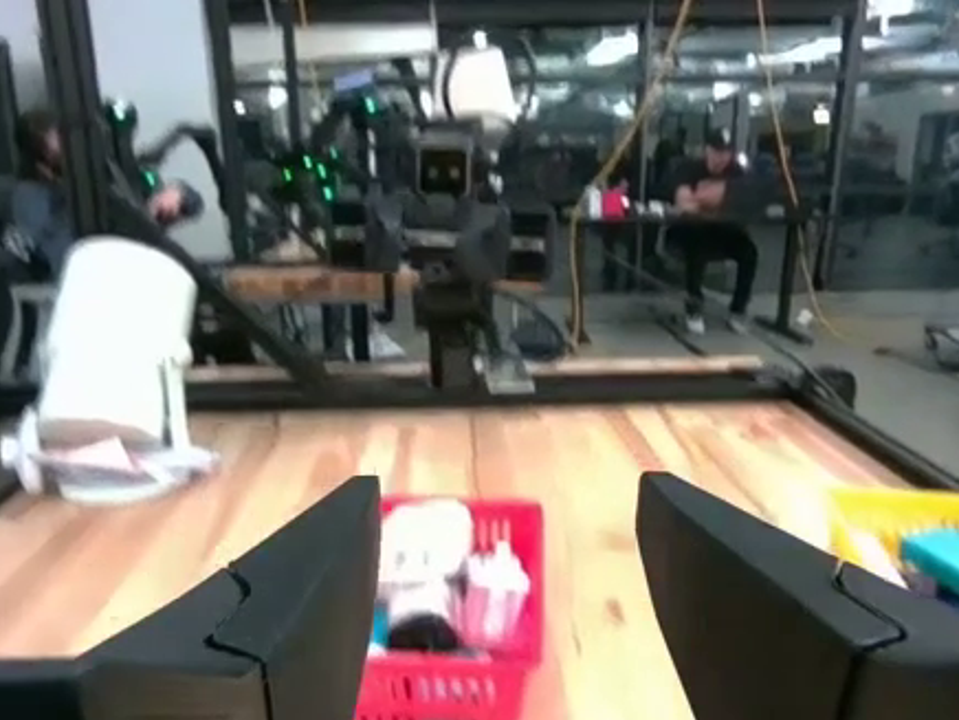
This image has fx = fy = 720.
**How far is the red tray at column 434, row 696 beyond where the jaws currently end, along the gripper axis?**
5.5 inches.

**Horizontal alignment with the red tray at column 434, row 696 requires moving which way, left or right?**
Left.

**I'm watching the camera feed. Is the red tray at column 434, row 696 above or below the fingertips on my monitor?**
Below.

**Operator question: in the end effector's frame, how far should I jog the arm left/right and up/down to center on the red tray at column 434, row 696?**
0.8 inches to the left, 6.7 inches down.

